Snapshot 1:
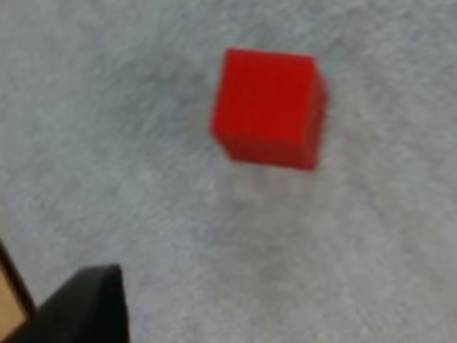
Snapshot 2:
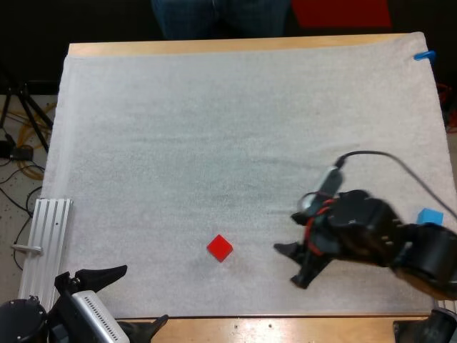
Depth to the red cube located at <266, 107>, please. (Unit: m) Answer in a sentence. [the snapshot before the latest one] I'd estimate 0.361 m.
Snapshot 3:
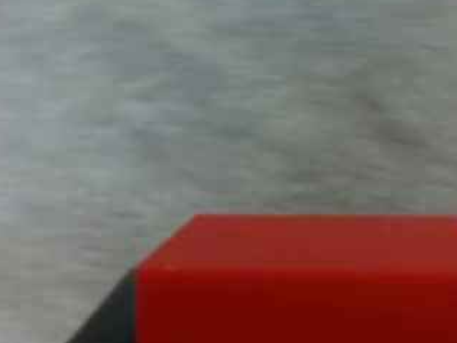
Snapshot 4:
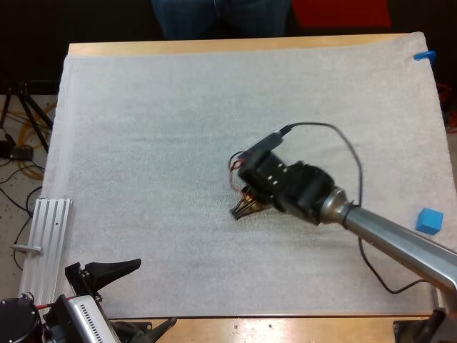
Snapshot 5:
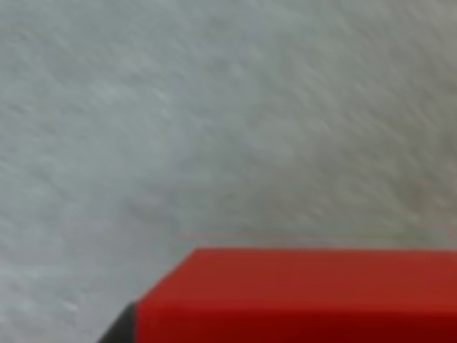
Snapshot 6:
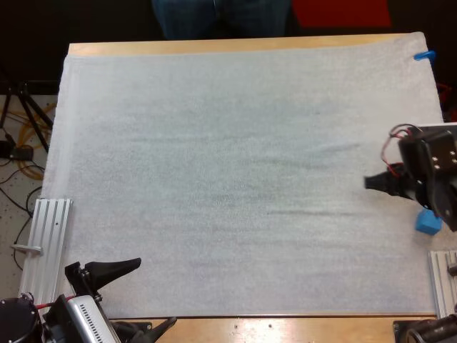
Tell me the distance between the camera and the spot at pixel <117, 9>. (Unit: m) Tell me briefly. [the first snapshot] Close to 0.437 m.
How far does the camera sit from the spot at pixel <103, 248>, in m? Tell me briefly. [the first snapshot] About 0.397 m from the camera.
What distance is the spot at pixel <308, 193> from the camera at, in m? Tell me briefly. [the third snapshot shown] 0.248 m.
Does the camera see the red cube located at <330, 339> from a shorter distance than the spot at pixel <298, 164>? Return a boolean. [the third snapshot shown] True
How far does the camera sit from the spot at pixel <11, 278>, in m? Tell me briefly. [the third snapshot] Approximately 0.250 m.
